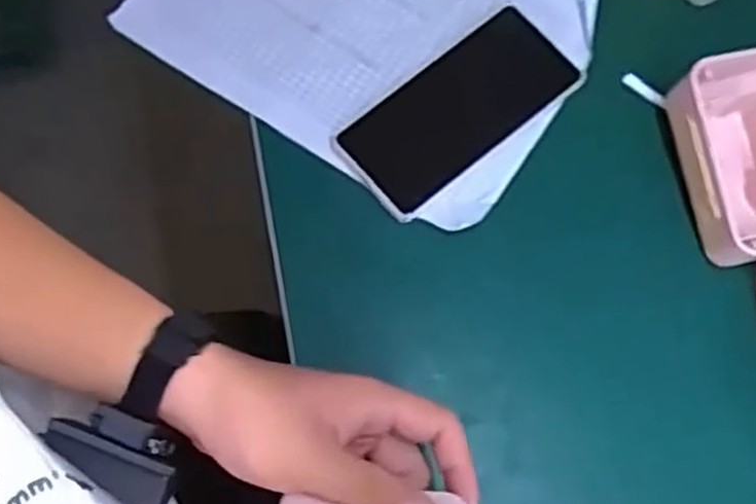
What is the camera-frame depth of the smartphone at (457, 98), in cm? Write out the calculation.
Edges: (365, 177), (544, 35)
Actual size parallel to the image plane ≈ 15.4 cm
Apparent size = sqrt((544 - 365)^2 + (177 - 35)^2) = 228 px
Focal length ≈ 790 px
Depth = focal length * actual size / apparent size = 790 * 15.4 / 228 = 53.4 cm
